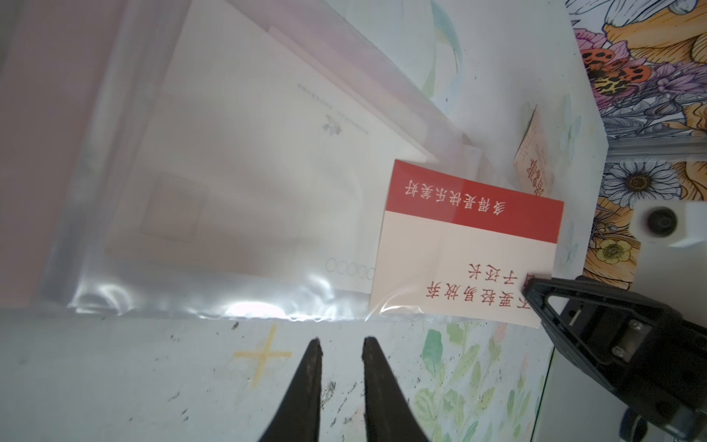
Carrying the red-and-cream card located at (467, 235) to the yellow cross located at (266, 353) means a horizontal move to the left in the frame.
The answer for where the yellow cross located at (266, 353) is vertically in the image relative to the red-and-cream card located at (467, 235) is down.
